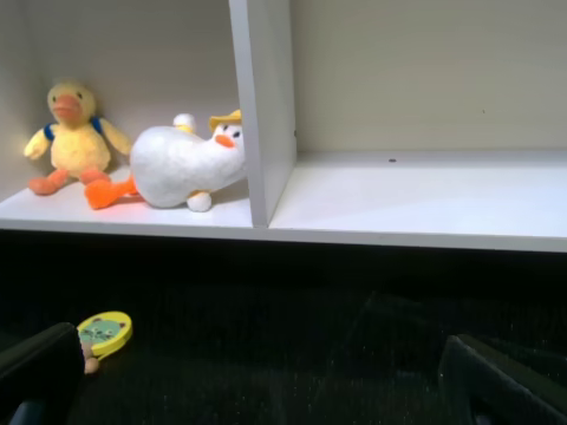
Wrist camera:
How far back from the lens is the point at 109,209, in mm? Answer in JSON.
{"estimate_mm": 357}
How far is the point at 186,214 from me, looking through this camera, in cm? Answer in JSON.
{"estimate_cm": 34}
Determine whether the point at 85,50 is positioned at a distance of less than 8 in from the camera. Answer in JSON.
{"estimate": false}
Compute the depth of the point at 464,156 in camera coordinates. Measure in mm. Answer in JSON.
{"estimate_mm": 433}
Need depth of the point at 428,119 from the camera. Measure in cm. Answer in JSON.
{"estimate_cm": 45}
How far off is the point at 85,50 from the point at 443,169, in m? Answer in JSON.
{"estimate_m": 0.43}
